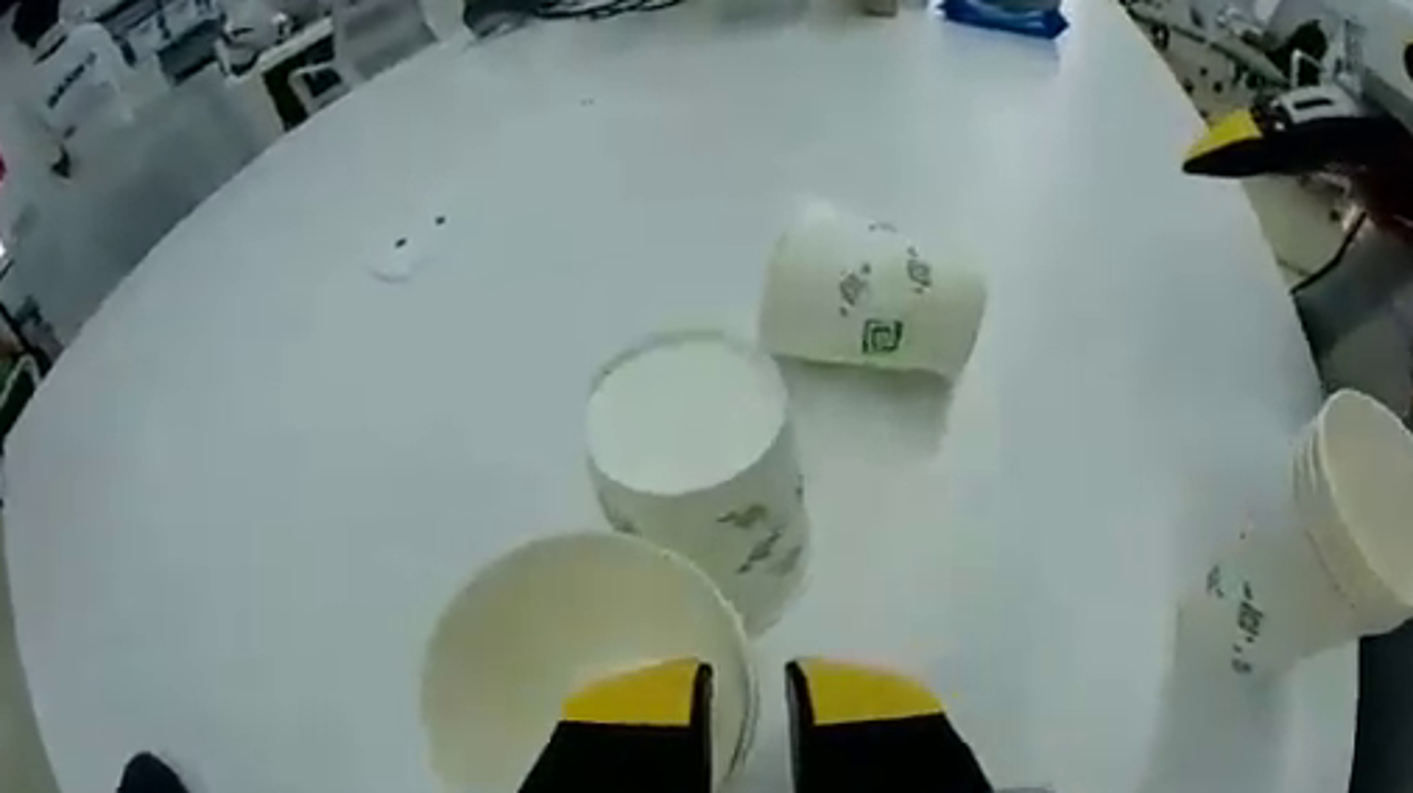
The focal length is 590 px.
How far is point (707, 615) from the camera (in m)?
0.12
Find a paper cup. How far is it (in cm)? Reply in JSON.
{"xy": [688, 411], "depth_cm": 14.6}
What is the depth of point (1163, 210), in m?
0.34
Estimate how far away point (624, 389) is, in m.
0.15
